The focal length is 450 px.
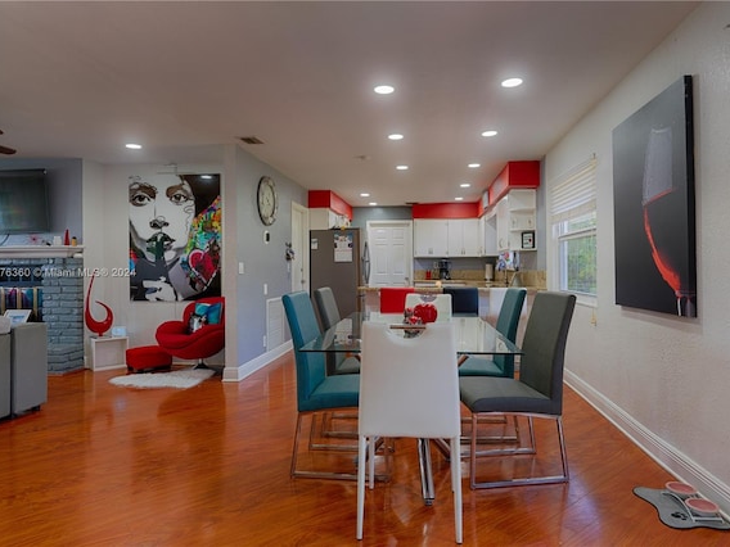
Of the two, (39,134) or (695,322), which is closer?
(695,322)

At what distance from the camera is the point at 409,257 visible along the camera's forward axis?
906 cm

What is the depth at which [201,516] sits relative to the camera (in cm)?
216

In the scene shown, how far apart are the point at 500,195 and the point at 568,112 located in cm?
232

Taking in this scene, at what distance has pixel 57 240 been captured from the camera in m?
5.40

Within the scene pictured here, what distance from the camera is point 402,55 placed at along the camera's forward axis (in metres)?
2.74

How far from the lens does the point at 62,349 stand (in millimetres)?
5359

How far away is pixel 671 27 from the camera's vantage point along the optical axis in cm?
241

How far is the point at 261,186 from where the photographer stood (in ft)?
17.8

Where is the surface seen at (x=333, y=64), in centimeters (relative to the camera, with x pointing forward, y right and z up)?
(288, -20, 133)

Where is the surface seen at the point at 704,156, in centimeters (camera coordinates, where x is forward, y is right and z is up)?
(216, 168, 58)

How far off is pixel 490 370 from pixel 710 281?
1.35 metres

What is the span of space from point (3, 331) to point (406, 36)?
12.0 ft

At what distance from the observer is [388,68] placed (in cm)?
292

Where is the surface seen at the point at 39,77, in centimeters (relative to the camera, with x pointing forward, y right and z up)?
(318, -222, 134)

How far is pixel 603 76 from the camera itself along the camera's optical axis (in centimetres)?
302

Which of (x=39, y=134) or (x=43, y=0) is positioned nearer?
(x=43, y=0)

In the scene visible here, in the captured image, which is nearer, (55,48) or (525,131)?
(55,48)

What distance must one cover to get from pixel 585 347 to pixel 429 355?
8.60 ft

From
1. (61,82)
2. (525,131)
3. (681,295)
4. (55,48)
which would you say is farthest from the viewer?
(525,131)

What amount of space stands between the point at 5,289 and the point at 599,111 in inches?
264

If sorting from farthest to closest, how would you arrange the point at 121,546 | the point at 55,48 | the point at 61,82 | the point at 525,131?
1. the point at 525,131
2. the point at 61,82
3. the point at 55,48
4. the point at 121,546

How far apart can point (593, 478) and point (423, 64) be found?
265cm
